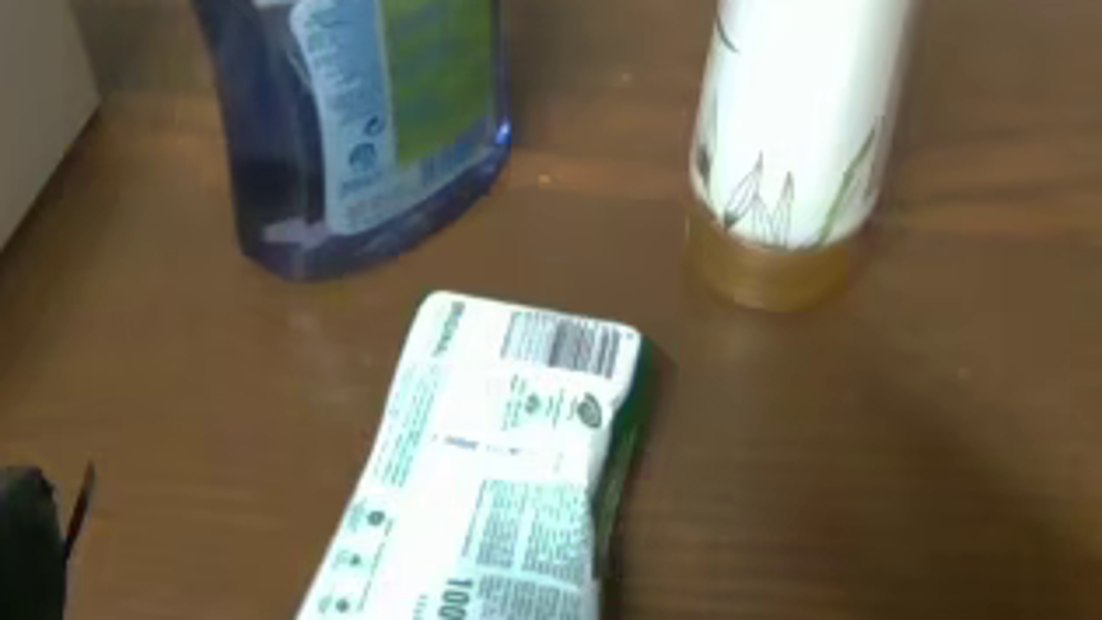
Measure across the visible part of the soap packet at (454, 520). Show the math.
Actual size ≈ 4.9 cm
Edge pixels: (352, 503), (604, 547)
Size in pixels = √((604 − 352)² + (547 − 503)²) = 256 px
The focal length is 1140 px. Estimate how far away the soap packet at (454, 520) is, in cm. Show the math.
Depth = focal length × actual size ÷ size in pixels = 1140 × 4.9 ÷ 256 = 21.8 cm
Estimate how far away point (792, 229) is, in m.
0.274
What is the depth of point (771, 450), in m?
0.266
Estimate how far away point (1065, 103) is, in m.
0.365
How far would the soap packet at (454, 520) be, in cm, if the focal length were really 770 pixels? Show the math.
Depth = focal length × actual size ÷ size in pixels = 770 × 4.9 ÷ 256 = 14.7 cm
